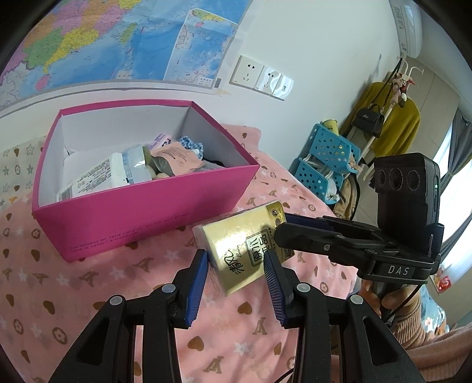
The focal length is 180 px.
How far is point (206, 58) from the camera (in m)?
0.306
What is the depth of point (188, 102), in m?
0.342
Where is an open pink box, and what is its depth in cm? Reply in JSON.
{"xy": [147, 212], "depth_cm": 18.9}
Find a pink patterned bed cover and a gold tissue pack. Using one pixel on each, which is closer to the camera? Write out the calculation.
Pink patterned bed cover: at (88, 277), depth ≈ 15.2 cm
Gold tissue pack: at (242, 244), depth ≈ 12.5 cm
Depths: 12.5 < 15.2
Closer: gold tissue pack
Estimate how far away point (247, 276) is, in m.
0.124
